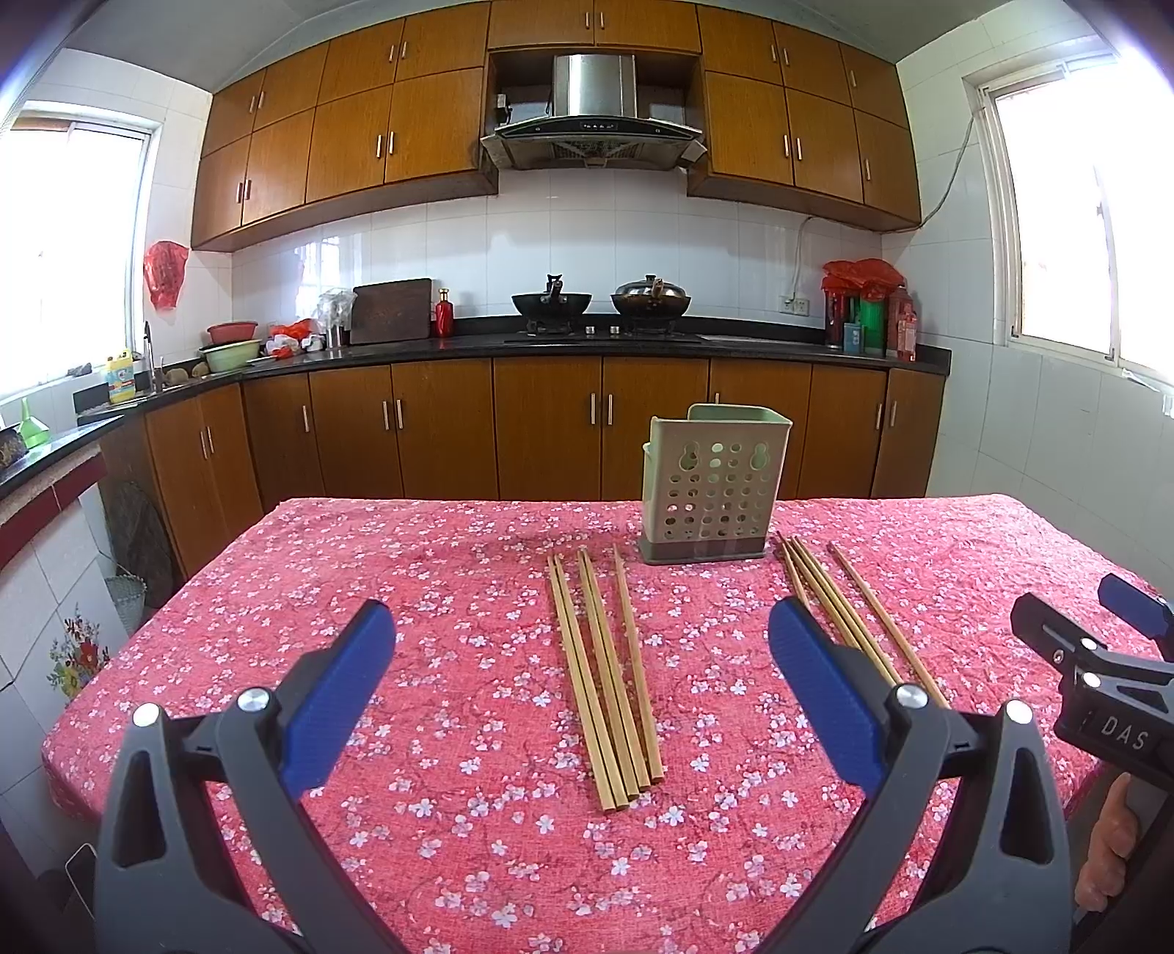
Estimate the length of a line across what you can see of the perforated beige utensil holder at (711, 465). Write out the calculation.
Physical size ≈ 15.3 cm
Edge pixels: (711, 560), (719, 404)
Size in pixels = sqrt((719 - 711)^2 + (560 - 404)^2) = 156 px
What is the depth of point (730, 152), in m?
1.39
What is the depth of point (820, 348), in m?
1.70
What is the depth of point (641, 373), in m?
1.51
